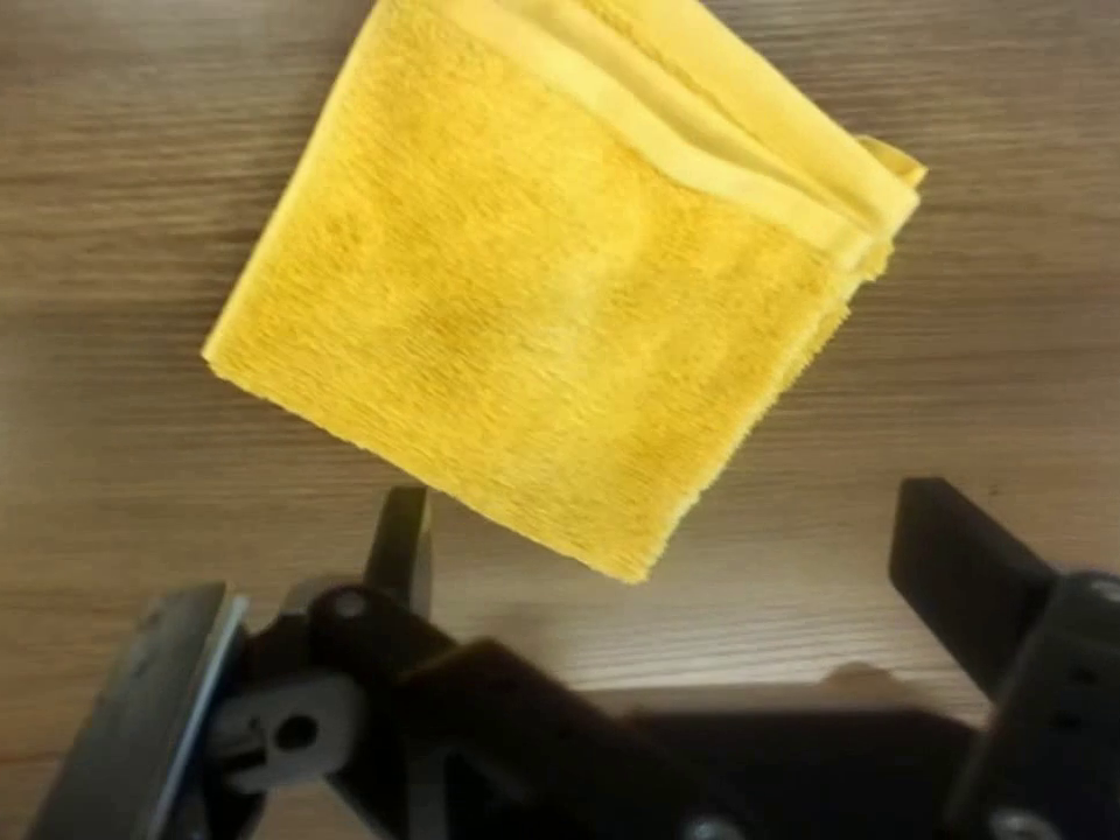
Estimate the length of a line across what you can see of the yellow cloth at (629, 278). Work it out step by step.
Actual size ≈ 18.6 cm
Opposite edges: (320, 116), (802, 369)
Size in the image = √((802 − 320)² + (369 − 116)²) = 544 px
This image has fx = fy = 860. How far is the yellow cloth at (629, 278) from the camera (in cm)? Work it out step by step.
Distance from the camera = focal length × actual size / size in the image = 860 × 18.6 / 544 = 29.4 cm
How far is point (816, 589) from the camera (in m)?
0.356
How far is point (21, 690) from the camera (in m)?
0.351
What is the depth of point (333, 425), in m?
0.314
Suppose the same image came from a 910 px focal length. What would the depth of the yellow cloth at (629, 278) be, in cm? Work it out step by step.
Distance from the camera = focal length × actual size / size in the image = 910 × 18.6 / 544 = 31.1 cm
